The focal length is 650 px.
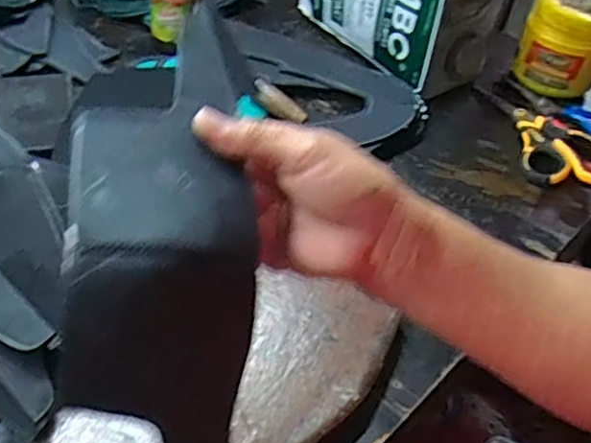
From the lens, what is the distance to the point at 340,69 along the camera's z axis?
0.72 metres

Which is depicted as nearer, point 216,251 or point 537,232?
point 216,251

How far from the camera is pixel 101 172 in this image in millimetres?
284

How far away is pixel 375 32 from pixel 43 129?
1.244ft

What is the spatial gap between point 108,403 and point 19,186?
195 millimetres

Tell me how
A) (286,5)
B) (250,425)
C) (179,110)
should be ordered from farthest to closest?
(286,5) > (250,425) > (179,110)

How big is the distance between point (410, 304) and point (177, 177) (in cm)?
14.4

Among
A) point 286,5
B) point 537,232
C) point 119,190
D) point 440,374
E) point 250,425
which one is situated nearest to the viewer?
point 119,190

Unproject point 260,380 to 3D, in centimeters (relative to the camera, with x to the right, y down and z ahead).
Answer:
(-2.4, 10.8, 43.8)

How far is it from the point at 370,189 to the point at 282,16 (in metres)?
0.58

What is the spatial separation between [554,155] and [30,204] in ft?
1.61

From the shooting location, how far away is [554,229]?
23.36 inches

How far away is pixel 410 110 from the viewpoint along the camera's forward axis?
2.197 feet

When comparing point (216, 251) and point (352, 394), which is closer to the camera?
point (216, 251)

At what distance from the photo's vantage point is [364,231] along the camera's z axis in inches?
12.97

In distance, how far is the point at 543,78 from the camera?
2.405ft

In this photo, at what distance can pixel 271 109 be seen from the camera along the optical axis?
67.8cm

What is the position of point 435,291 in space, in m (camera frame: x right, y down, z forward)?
(0.074, 0.037, 0.348)

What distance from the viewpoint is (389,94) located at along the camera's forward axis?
69.3 cm

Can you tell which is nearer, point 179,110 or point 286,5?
point 179,110

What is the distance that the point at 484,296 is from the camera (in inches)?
13.80

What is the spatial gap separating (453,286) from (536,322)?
1.98 inches

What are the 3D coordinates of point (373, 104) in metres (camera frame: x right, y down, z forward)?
(0.080, -0.120, 0.672)
